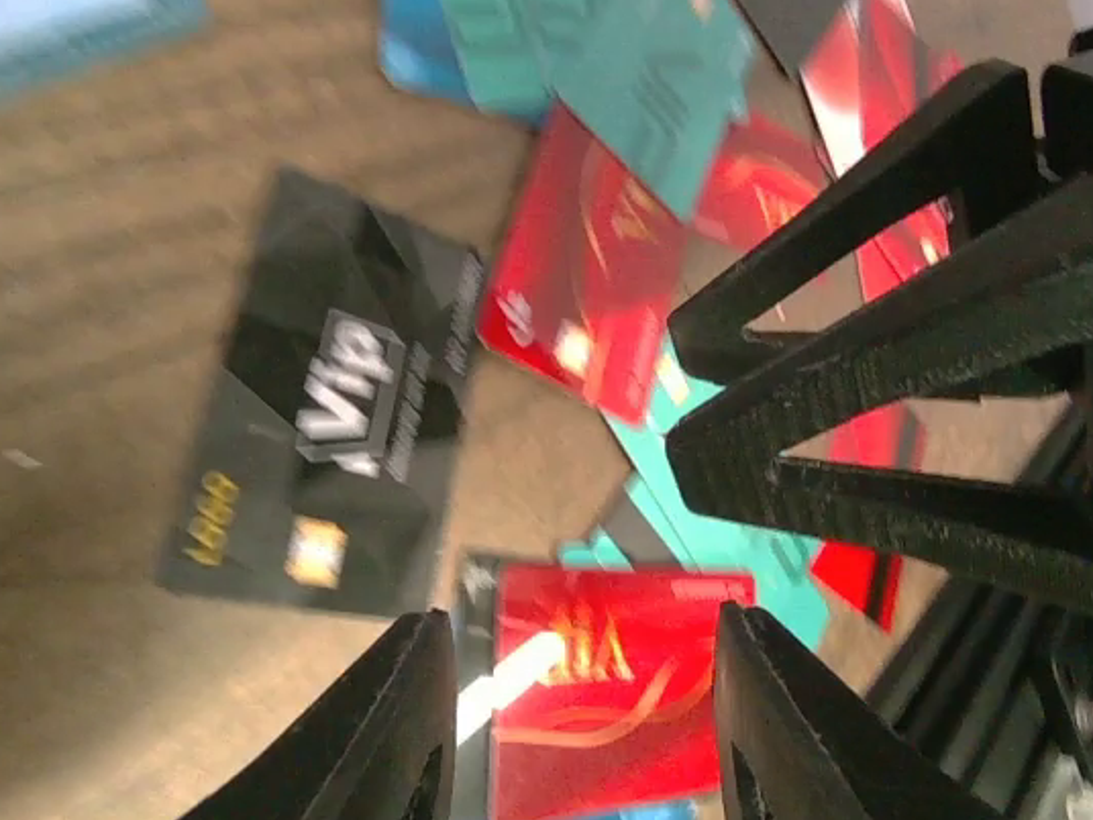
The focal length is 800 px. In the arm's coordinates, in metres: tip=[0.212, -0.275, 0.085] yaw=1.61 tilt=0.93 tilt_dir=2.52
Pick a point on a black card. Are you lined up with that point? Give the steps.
Black card: pixel (313, 506)
Where the gripper would land, going straight down: (331, 626)
Gap right in the picture: about -0.005 m
Gap up in the picture: about 0.022 m
Picture right, in the arm's axes = (cos(yaw), sin(yaw)) = (cos(1.61), sin(1.61)) = (-0.039, 0.999)
Picture up, in the arm's axes = (-sin(yaw), cos(yaw)) = (-0.999, -0.039)
Move = gap right * picture right + gap up * picture up = -0.005 * (-0.039, 0.999) + 0.022 * (-0.999, -0.039) = (-0.022, -0.006) m
Goal = tip + move = (0.212, -0.275) + (-0.022, -0.006) = (0.190, -0.281) m
Length of the move = sqrt((-0.022)^2 + (-0.006)^2) = 0.023 m
Lined up (within 0.02 m)? 0.023 >= 0.02, so no
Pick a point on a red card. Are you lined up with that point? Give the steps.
Red card: pixel (588, 268)
Where the gripper would land, going straight down: (331, 626)
Gap right in the picture: about 0.061 m
Gap up in the picture: about 0.087 m
Picture right, in the arm's axes = (cos(yaw), sin(yaw)) = (cos(1.61), sin(1.61)) = (-0.039, 0.999)
Picture up, in the arm's axes = (-sin(yaw), cos(yaw)) = (-0.999, -0.039)
Move = gap right * picture right + gap up * picture up = 0.061 * (-0.039, 0.999) + 0.087 * (-0.999, -0.039) = (-0.089, 0.058) m
Goal = tip + move = (0.212, -0.275) + (-0.089, 0.058) = (0.123, -0.217) m
Length of the move = sqrt((-0.089)^2 + 0.058^2) = 0.106 m
Lined up (within 0.02 m)? 0.106 >= 0.02, so no
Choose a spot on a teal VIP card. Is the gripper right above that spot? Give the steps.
Teal VIP card: pixel (657, 74)
Where the gripper would land, going straight down: (331, 626)
Gap right in the picture: about 0.086 m
Gap up in the picture: about 0.153 m
Picture right, in the arm's axes = (cos(yaw), sin(yaw)) = (cos(1.61), sin(1.61)) = (-0.039, 0.999)
Picture up, in the arm's axes = (-sin(yaw), cos(yaw)) = (-0.999, -0.039)
Move = gap right * picture right + gap up * picture up = 0.086 * (-0.039, 0.999) + 0.153 * (-0.999, -0.039) = (-0.156, 0.080) m
Goal = tip + move = (0.212, -0.275) + (-0.156, 0.080) = (0.056, -0.195) m
Length of the move = sqrt((-0.156)^2 + 0.080^2) = 0.175 m
Lined up (within 0.02 m)? 0.175 >= 0.02, so no
